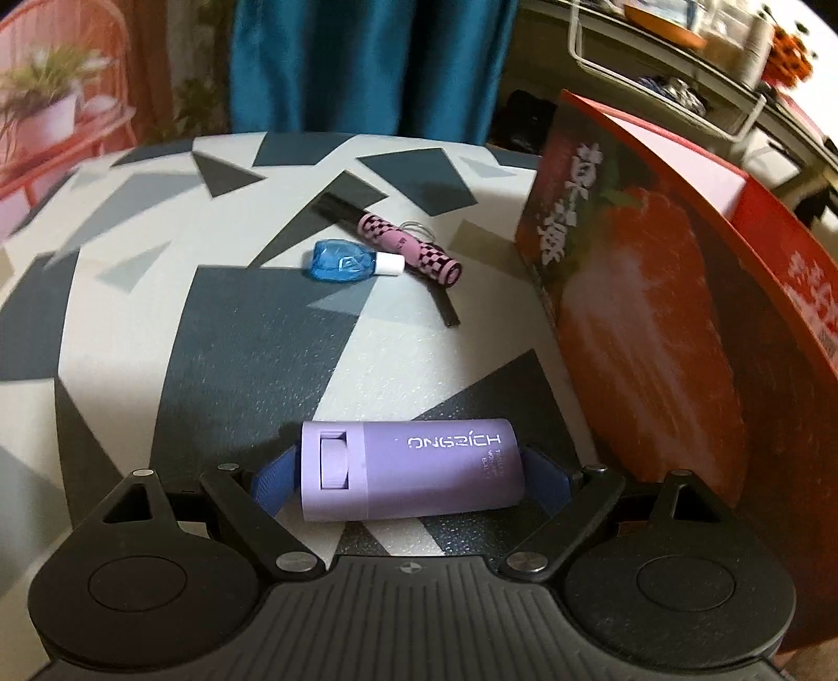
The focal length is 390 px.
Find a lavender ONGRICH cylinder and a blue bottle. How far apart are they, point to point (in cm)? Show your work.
Lavender ONGRICH cylinder: at (408, 470), depth ≈ 13.3 cm
Blue bottle: at (340, 260), depth ≈ 22.1 cm
Gap across the image ≈ 10.3 cm
Depth gap = 22.1 − 13.3 = 8.8 cm
Distance = √(gap across the image² + depth gap²) = √(10.3² + 8.8²) = 13.5 cm
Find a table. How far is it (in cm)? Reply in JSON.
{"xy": [131, 313], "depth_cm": 19.0}
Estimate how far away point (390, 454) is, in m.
0.135
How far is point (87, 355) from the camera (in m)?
0.166
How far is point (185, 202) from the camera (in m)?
0.266
